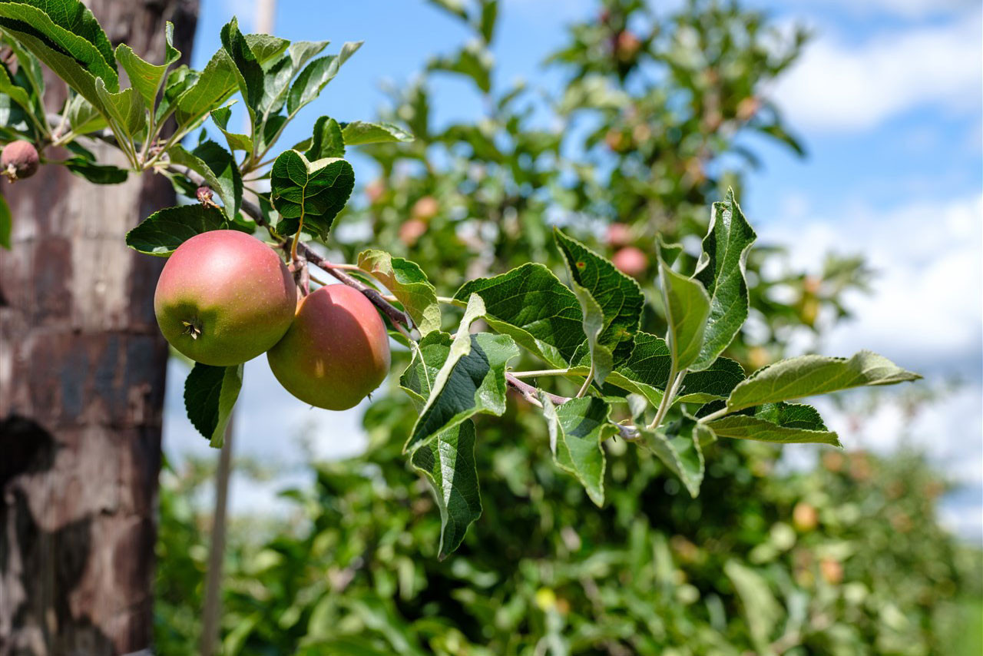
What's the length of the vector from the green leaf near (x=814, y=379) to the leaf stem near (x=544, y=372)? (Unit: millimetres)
Around 112 mm.
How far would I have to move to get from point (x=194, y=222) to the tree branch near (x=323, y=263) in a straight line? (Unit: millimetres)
roughly 63 mm
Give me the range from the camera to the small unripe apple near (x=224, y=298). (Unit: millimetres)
Roughly 487 mm.
